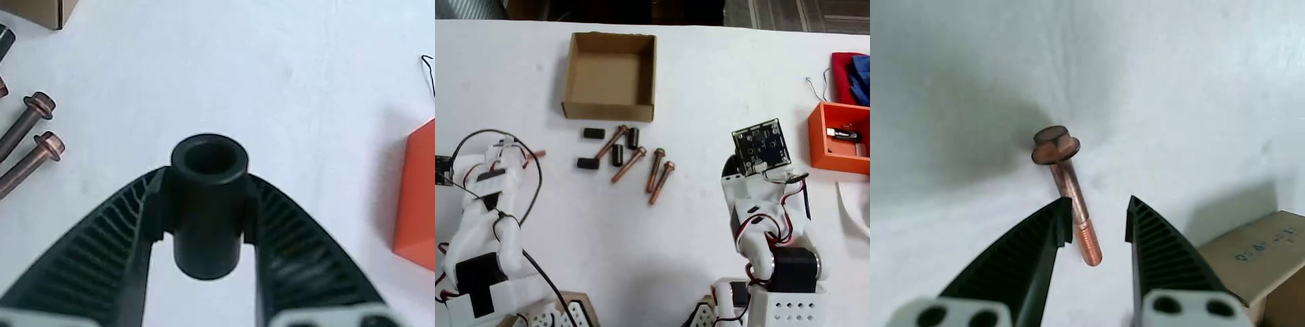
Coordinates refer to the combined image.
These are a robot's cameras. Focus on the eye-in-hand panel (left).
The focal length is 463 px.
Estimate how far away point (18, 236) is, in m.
0.26
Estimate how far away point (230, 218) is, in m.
0.13
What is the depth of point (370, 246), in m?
0.32
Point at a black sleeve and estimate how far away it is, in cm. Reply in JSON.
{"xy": [210, 221], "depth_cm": 12.5}
